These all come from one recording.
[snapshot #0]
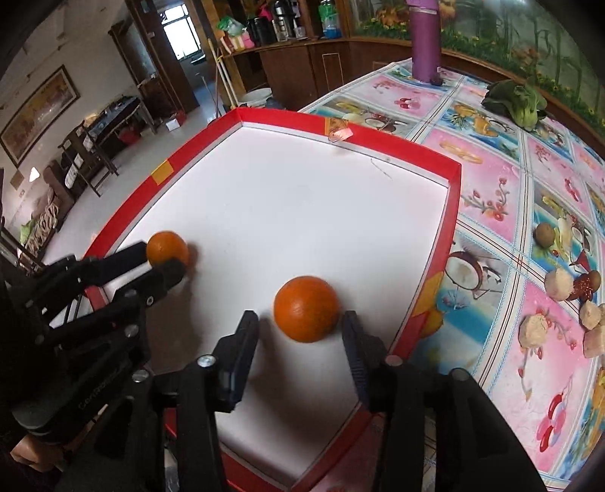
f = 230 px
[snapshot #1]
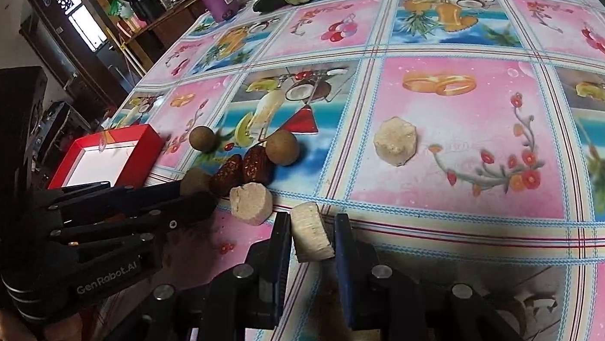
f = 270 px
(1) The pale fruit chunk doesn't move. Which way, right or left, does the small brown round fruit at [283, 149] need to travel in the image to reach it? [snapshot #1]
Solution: right
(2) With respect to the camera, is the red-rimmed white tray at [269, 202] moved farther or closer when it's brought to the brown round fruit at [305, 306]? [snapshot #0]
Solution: closer
